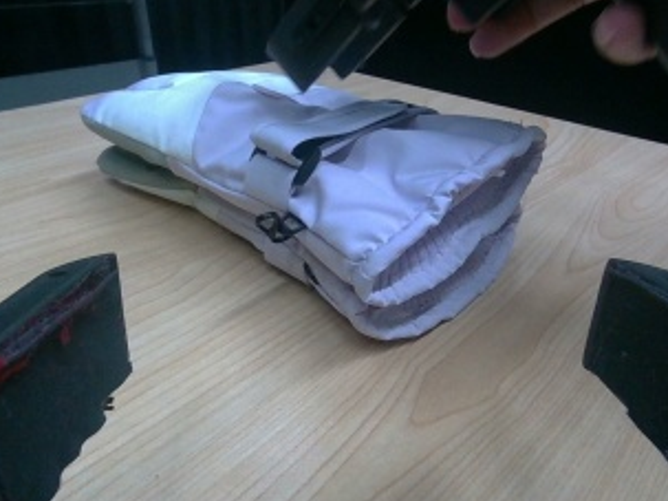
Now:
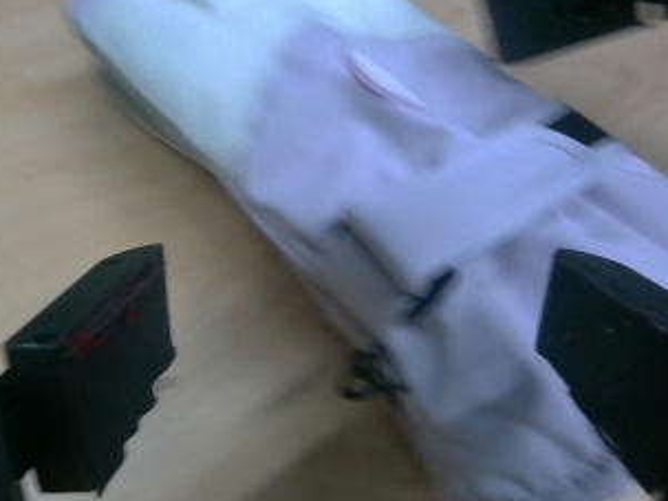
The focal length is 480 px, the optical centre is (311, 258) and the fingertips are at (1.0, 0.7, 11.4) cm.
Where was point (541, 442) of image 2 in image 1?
[379, 215]
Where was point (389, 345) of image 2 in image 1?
[291, 208]
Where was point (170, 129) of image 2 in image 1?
[148, 149]
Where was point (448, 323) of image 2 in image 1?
[320, 174]
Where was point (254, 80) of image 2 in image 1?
[199, 106]
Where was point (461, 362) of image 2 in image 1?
[329, 191]
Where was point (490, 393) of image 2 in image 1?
[346, 199]
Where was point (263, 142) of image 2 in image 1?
[206, 134]
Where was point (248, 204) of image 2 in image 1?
[198, 173]
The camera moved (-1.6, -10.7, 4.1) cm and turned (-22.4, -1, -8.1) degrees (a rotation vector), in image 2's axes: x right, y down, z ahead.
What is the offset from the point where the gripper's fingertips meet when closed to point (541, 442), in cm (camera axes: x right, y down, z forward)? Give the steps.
Match in image 1: (379, 215)
Lens distortion: small
With the camera's turn undone = (379, 215) rotated by (22.4, 1, 8.1) degrees = (417, 21)
Disparity in y = 21 - 442 = -421 px
Pixels from centre = 21 - 258 = -237 px
Depth = (focal length × move down - pixels from centre × move ahead) / disparity = (480 × (-10.7) - (-237) × 4.1) / (-421) = (-5136 - (-971.7)) / (-421) = -4164.3 / (-421) = 9.9 cm
Right of the camera = (x - centre x) × depth / focal length = (541 - 311) × 9.9 / 480 = 4.7 cm
Down from the camera = (y - centre y) × depth / focal length = (442 - 258) × 9.9 / 480 = 3.8 cm
From the fingertips = (right, down, depth) - fingertips = (4.7, 3.8, 9.9) - (1.0, 0.7, 11.4) = (3.7, 3.1, -1.5) cm
Is that point where the fingertips would close? no
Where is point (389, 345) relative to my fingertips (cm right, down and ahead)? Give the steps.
Match in image 1: (291, 208)
Lens distortion: small
With the camera's turn undone = (291, 208) rotated by (22.4, 1, 8.1) degrees = (320, -2)
Disparity in y = -2 - 345 = -347 px
Pixels from centre = -2 - 258 = -260 px
Depth = (focal length × move down - pixels from centre × move ahead) / disparity = (480 × (-10.7) - (-260) × 4.1) / (-347) = (-5136 - (-1066)) / (-347) = -4070 / (-347) = 11.7 cm
Right of the camera = (x - centre x) × depth / focal length = (389 - 311) × 11.7 / 480 = 1.9 cm
Down from the camera = (y - centre y) × depth / focal length = (345 - 258) × 11.7 / 480 = 2.1 cm
From the fingertips = (right, down, depth) - fingertips = (1.9, 2.1, 11.7) - (1.0, 0.7, 11.4) = (0.9, 1.4, 0.3) cm
Is that point where the fingertips would close? maybe
